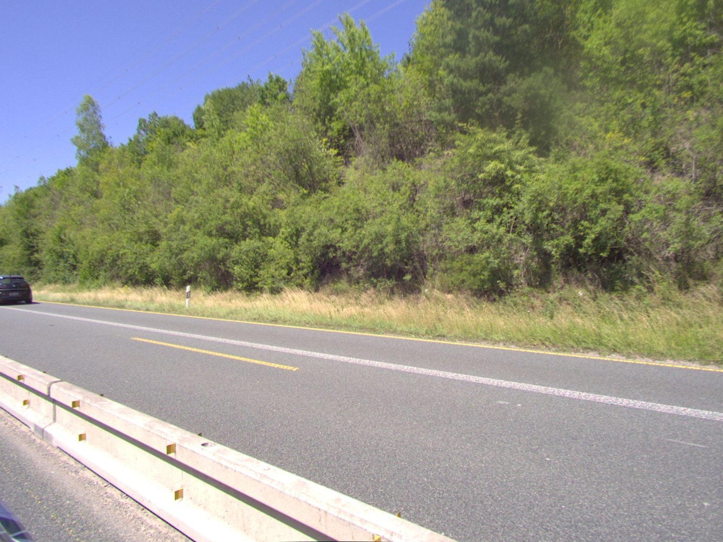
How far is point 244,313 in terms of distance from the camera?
15071 mm

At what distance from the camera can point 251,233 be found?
19793 mm

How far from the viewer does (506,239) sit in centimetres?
1282

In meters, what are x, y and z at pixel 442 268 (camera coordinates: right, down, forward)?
(2.56, -0.09, 14.56)

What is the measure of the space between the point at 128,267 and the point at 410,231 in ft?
60.1

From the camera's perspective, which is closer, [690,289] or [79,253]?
[690,289]

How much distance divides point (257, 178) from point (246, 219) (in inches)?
87.3

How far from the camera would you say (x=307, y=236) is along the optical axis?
16.6 m

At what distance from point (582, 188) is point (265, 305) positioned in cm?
1064

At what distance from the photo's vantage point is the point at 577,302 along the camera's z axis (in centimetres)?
1144

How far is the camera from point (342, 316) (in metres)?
13.3

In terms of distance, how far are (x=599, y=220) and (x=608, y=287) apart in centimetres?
167

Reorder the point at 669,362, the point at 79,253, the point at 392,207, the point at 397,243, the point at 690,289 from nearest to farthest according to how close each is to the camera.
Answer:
the point at 669,362, the point at 690,289, the point at 397,243, the point at 392,207, the point at 79,253

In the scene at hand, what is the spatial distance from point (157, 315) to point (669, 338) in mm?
15388

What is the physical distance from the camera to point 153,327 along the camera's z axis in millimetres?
12674

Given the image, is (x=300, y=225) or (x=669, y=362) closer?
(x=669, y=362)

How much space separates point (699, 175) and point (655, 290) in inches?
133

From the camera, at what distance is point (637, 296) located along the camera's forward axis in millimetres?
10908

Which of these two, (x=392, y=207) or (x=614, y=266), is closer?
(x=614, y=266)

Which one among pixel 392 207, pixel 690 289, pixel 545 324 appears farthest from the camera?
pixel 392 207

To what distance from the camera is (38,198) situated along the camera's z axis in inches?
2230

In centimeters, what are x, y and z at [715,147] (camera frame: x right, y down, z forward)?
(865, -294, 1147)

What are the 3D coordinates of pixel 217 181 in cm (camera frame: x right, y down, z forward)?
(-794, -480, 2445)
